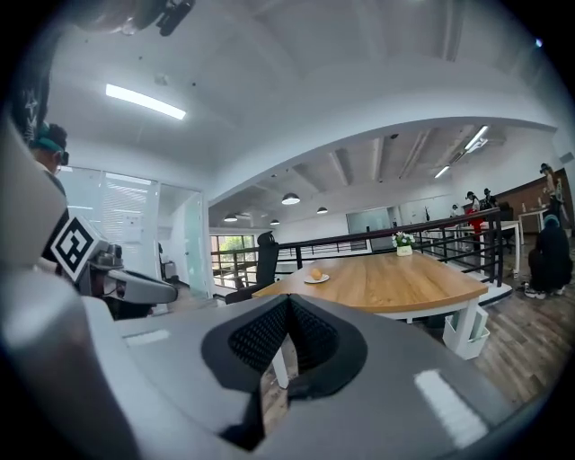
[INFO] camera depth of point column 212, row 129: 2.27 m.
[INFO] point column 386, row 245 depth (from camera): 5.05 m.
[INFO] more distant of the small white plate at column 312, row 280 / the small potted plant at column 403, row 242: The small potted plant.
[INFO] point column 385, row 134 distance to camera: 1.27 m.
